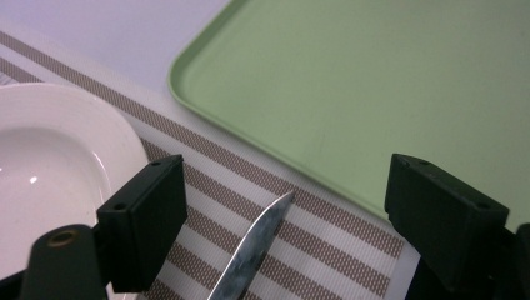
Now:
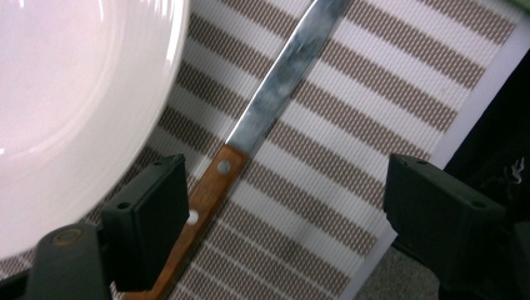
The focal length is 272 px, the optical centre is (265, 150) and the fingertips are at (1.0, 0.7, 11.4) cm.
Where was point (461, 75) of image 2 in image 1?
[372, 284]
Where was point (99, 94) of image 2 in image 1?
out of view
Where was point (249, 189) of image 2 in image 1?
out of view
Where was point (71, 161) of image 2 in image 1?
out of view
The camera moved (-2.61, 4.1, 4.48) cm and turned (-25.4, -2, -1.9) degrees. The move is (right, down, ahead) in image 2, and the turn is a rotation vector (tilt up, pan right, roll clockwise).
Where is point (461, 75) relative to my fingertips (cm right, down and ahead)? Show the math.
In image 1: (372, 284)
Lens distortion: small
Without the rotation = (372, 284) rotated by (25.4, 2, 1.9) degrees = (369, 158)
Parallax in x = 369 - 461 = -92 px
Pixels from centre = 369 - 265 = 104 px
Depth = (focal length · move right - pixels from centre · move ahead) / parallax = (272 · (-2.61) - 104 · 4.48) / (-92) = (-709.92 - 465.92) / (-92) = -1175.84 / (-92) = 12.8 cm
Right of the camera ≈ 9.4 cm
Down from the camera ≈ -3.6 cm
Offset = (right, down, depth) - fingertips = (9.4, -3.6, 12.8) - (1.0, 0.7, 11.4) = (8.4, -4.3, 1.4) cm
Between the fingers? no
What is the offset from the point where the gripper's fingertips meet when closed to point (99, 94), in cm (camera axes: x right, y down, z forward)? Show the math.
In image 1: out of view, so can't triangulate
Depth by eye ≈ 13.5 cm
Right of the camera = (x - centre x) · depth / focal length = (99 - 265) · 13.5 / 272 = -8.2 cm
Down from the camera = (y - centre y) · depth / focal length = (94 - 150) · 13.5 / 272 = -2.8 cm
Offset = (right, down, depth) - fingertips = (-8.2, -2.8, 13.5) - (1.0, 0.7, 11.4) = (-9.2, -3.5, 2.1) cm
Between the fingers? no
